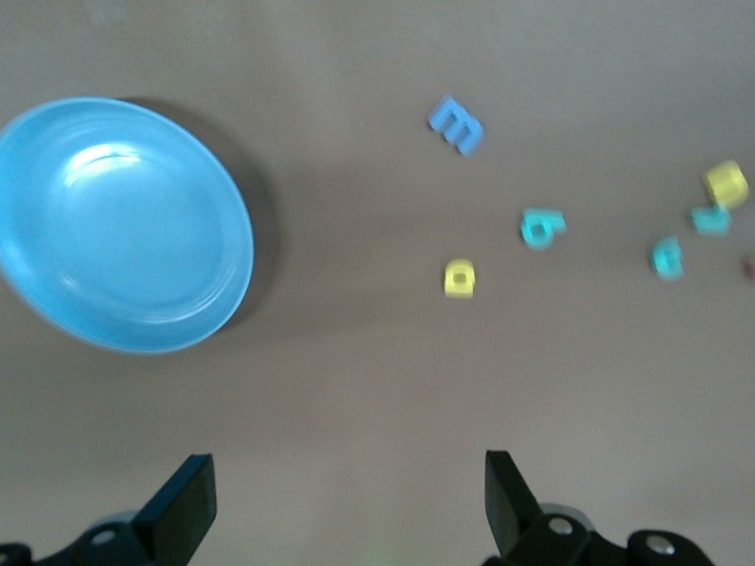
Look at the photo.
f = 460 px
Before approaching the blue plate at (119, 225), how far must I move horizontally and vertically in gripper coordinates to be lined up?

left by 19.7cm, up by 9.4cm

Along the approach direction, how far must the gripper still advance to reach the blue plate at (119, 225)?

~20.4cm

